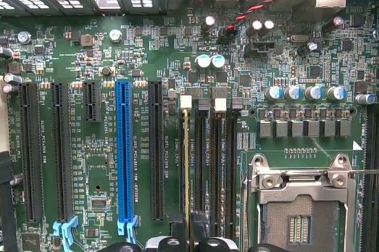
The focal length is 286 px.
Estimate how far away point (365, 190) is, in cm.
19.2
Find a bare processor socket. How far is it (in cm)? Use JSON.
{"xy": [301, 217], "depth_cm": 19.1}
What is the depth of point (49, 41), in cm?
18.3
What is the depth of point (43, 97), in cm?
18.6
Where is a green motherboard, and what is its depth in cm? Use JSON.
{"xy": [110, 43], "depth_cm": 18.4}
